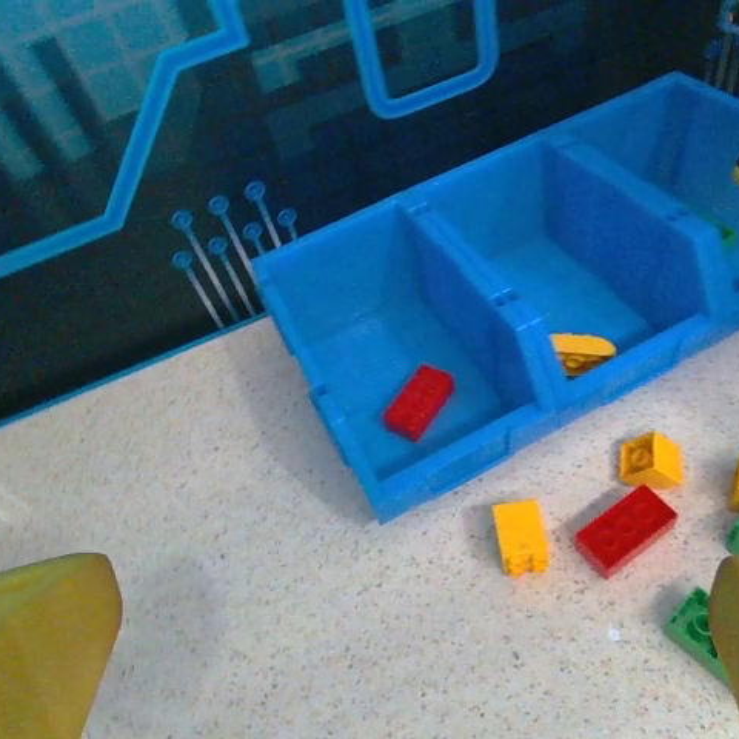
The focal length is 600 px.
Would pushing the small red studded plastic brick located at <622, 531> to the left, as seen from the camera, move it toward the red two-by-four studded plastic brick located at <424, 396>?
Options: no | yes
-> yes
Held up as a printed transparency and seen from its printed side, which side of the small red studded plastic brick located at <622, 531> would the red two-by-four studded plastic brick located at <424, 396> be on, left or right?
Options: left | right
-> left
